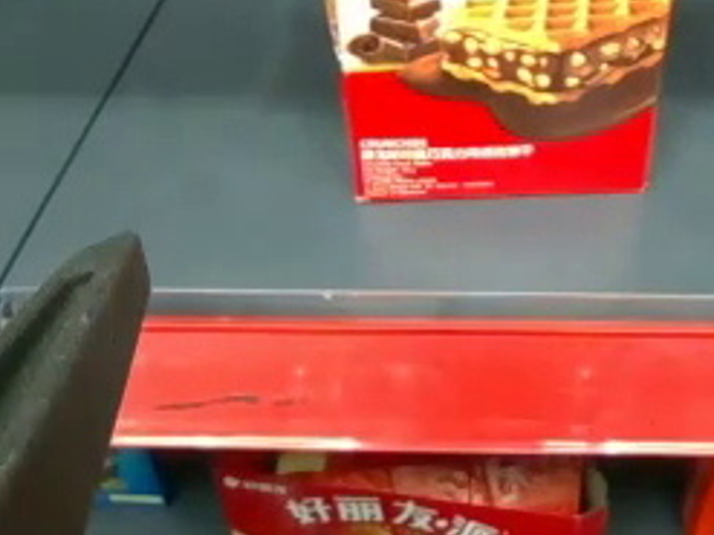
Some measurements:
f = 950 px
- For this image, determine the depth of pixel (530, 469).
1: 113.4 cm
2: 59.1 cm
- 2
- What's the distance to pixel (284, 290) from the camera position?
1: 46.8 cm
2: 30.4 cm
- 2
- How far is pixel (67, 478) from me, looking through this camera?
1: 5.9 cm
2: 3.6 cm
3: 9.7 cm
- 3
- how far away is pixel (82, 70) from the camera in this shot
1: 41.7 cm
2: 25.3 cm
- 1
